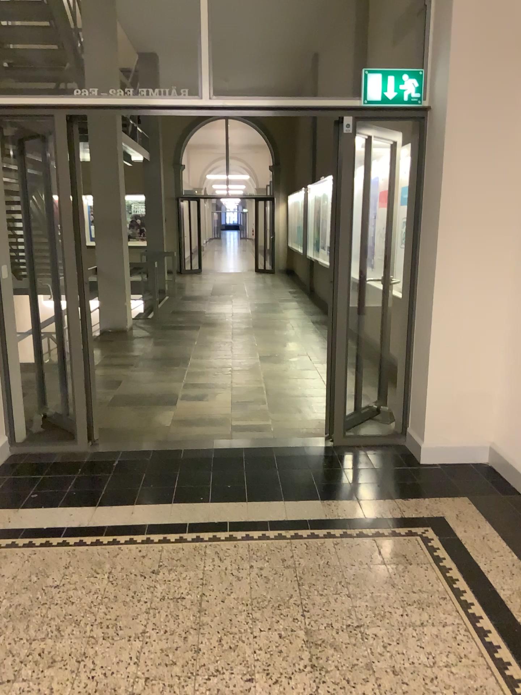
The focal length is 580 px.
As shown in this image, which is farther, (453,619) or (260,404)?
(260,404)

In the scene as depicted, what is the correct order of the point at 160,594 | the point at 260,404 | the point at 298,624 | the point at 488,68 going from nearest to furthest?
the point at 298,624, the point at 160,594, the point at 488,68, the point at 260,404

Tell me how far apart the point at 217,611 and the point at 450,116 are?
2788 millimetres

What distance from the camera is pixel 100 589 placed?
7.77ft

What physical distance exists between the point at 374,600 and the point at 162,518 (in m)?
1.11

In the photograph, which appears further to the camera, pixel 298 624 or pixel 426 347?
pixel 426 347

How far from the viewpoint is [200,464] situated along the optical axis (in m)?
3.61

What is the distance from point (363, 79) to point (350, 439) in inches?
91.0

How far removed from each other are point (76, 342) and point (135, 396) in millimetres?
1166

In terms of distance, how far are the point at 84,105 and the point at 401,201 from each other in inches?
89.6

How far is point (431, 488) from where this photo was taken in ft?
10.8

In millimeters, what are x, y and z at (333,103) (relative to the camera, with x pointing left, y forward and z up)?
(-437, 3383, 1389)

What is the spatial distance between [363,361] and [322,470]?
3.62ft

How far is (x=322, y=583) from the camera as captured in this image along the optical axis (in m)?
2.41

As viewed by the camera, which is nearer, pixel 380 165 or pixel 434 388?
pixel 434 388

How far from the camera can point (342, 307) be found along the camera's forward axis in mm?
3934

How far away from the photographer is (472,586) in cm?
238

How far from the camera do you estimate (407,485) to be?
3305 millimetres

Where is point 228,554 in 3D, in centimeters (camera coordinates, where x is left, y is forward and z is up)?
(14, 263, -98)

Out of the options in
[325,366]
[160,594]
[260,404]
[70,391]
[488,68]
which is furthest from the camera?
[260,404]

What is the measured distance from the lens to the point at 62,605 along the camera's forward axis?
2271 mm

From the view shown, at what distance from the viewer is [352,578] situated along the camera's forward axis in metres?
2.44

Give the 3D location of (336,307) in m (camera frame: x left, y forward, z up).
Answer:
(-0.53, 3.95, 0.23)
